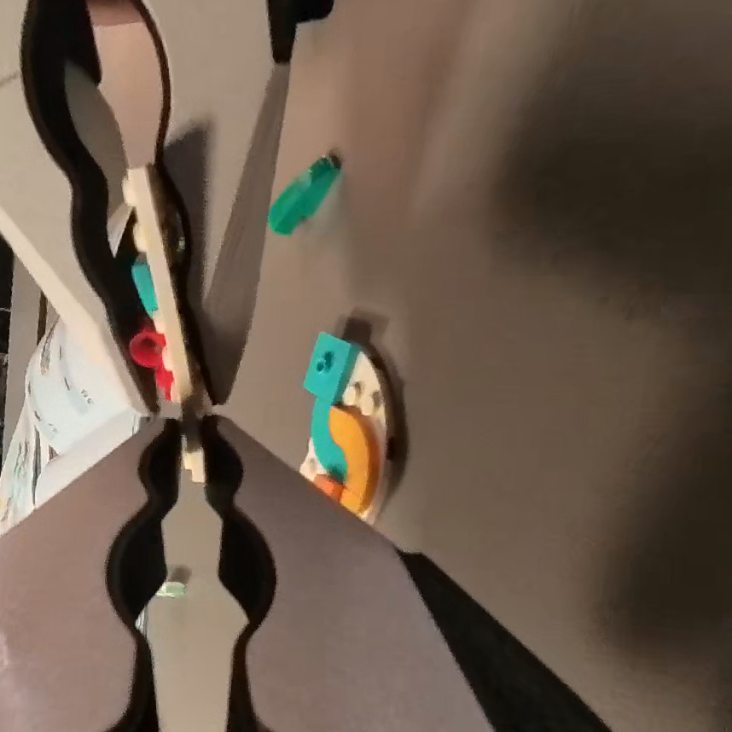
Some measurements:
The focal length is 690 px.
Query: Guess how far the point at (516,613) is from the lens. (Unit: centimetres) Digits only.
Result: 13.5
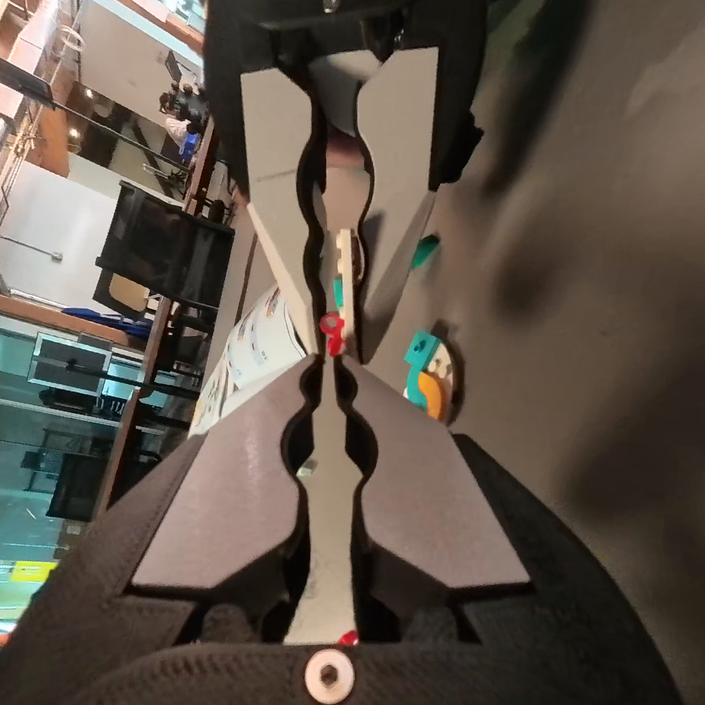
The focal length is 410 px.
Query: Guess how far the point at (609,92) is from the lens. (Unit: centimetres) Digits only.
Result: 16.0
